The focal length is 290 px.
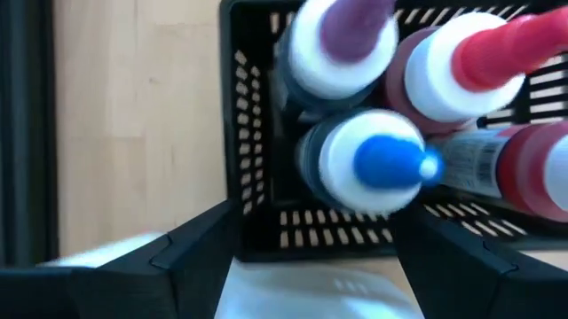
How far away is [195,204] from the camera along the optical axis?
17.1 centimetres

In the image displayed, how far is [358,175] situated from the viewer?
7.3cm

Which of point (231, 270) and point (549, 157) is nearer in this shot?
point (549, 157)

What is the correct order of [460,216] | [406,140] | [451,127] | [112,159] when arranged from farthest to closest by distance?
[112,159]
[460,216]
[451,127]
[406,140]

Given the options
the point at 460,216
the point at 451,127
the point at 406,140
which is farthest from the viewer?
the point at 460,216

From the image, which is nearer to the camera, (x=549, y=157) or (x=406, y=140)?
(x=406, y=140)

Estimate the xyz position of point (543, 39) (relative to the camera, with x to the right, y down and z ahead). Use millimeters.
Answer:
(50, -24, 56)

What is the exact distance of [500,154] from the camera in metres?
0.11

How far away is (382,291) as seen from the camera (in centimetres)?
17.3

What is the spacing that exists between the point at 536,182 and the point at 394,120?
0.06m

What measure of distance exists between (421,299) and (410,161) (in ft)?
0.16

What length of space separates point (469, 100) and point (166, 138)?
0.15m

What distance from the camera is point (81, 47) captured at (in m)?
0.17

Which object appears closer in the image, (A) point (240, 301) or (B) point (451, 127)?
(B) point (451, 127)

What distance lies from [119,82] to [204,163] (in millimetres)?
69

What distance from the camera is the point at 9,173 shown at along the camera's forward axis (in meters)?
0.15

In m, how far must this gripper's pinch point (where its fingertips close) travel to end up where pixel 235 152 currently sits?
0.04

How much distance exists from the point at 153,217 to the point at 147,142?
45mm

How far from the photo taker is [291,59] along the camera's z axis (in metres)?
0.08

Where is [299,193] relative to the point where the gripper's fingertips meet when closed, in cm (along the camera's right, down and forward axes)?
(-0.3, -0.1, 6.0)

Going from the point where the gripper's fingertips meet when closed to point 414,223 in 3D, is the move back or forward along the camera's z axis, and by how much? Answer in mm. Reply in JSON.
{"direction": "back", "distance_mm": 22}

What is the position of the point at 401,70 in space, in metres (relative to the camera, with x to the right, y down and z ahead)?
(0.034, -0.027, 0.085)

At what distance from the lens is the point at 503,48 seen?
0.06m

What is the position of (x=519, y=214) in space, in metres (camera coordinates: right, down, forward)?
(0.116, 0.026, 0.141)

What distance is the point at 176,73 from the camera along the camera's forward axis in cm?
16.8

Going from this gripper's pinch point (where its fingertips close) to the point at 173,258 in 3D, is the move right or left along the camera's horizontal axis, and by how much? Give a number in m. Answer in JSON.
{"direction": "left", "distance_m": 0.035}

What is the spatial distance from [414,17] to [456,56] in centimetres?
7.2
